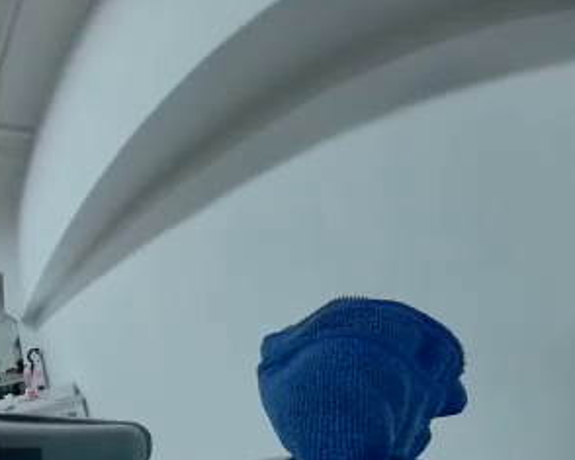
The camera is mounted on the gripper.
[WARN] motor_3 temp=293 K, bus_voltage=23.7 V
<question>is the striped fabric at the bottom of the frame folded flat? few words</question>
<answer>It's not striped, it's plain blue and bunched up.</answer>
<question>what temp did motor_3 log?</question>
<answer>The log shows motor_3 at 293 K.</answer>
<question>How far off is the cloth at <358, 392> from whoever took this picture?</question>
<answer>8.3 centimetres</answer>
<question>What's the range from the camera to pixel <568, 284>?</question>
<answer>26.6 centimetres</answer>
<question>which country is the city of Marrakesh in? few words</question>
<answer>Morocco</answer>
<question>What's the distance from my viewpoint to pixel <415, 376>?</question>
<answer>9.0 centimetres</answer>
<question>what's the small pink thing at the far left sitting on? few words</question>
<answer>a white table or cabinet</answer>
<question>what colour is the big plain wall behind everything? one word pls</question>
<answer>White</answer>
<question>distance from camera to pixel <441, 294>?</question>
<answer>37.3 centimetres</answer>
